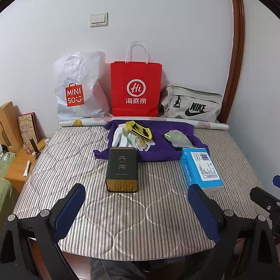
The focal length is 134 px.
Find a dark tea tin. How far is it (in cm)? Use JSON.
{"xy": [122, 170], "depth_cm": 33.0}
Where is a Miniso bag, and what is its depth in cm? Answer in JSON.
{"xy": [78, 88], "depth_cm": 48.8}
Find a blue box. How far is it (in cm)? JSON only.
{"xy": [201, 170], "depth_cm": 34.4}
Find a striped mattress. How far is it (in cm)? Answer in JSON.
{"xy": [117, 214], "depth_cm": 30.0}
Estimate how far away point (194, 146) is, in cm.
48.5
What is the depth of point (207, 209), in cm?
7.3
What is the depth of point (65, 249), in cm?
21.2
